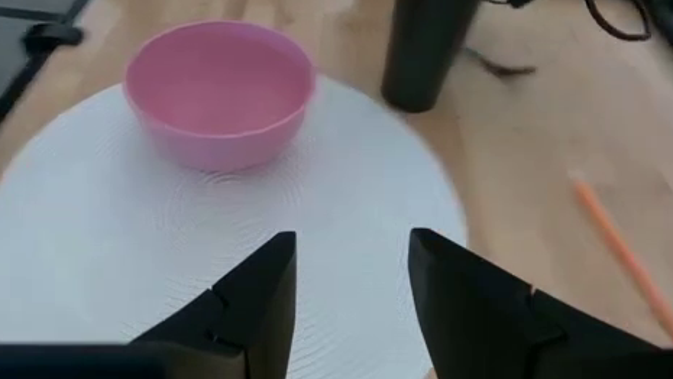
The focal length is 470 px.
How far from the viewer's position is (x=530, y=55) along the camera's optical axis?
21.96 inches

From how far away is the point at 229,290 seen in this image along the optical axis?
7.2cm

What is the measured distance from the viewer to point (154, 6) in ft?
1.74

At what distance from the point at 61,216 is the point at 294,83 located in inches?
8.26

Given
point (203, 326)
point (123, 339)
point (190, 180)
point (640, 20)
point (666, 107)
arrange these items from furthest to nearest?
point (640, 20)
point (666, 107)
point (190, 180)
point (123, 339)
point (203, 326)

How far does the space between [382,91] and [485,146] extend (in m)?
0.11

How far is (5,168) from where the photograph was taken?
355mm

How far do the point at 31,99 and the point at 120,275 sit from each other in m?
0.22

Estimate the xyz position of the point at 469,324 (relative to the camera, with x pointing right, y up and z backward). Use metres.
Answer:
(0.021, -0.022, -0.077)

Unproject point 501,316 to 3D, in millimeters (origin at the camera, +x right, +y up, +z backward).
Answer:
(23, -18, -67)

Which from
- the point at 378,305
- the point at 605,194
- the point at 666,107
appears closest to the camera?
the point at 378,305

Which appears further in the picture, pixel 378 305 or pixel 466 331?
pixel 378 305

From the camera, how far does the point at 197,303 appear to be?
0.07 metres

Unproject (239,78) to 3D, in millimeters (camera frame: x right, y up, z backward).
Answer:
(-89, 101, -417)

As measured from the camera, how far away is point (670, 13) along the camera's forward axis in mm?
638

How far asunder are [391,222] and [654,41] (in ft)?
1.60

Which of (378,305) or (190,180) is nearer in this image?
(378,305)

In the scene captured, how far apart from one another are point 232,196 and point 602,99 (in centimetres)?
41.4

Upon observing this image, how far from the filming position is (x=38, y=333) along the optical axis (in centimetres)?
28.0

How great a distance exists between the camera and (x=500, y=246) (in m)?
0.38

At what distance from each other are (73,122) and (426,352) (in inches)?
13.51

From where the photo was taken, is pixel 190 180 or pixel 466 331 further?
pixel 190 180

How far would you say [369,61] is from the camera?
51.2 cm
